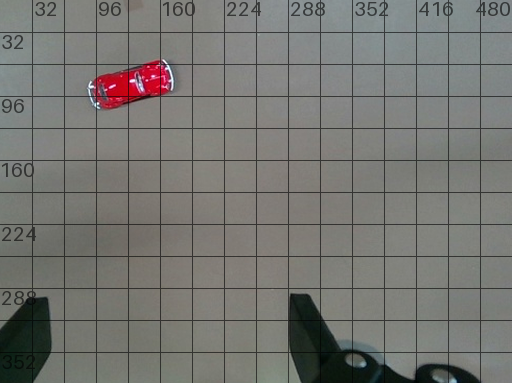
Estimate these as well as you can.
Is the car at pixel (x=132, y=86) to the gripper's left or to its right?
left
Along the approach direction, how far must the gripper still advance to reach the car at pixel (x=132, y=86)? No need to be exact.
16 in
